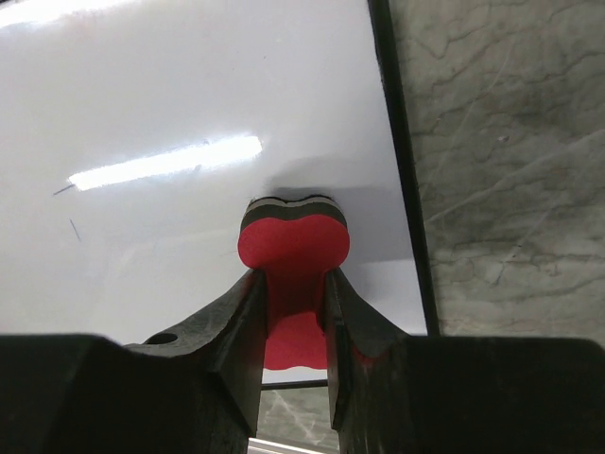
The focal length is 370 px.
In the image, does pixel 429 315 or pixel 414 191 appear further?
pixel 429 315

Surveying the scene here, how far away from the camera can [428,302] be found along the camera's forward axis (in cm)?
16.9

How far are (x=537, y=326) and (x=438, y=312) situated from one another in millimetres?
42

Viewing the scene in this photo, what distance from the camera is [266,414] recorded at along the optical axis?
28.6cm

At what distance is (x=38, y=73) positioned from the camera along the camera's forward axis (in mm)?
130

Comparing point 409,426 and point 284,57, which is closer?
point 409,426

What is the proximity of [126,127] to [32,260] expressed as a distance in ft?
0.309

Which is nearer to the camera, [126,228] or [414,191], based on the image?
[414,191]

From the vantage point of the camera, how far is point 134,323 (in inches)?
7.68

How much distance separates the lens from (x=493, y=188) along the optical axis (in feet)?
0.427

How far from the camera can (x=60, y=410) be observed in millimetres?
31

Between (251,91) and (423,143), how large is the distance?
2.45 inches

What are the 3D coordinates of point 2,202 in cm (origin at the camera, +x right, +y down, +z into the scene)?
(-13.5, -1.0, 16.1)

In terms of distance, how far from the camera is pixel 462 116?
11.9cm

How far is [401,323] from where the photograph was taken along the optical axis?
0.183 m

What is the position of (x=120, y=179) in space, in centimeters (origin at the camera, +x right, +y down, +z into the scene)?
(-7.6, -1.8, 14.9)

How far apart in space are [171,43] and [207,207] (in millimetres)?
63
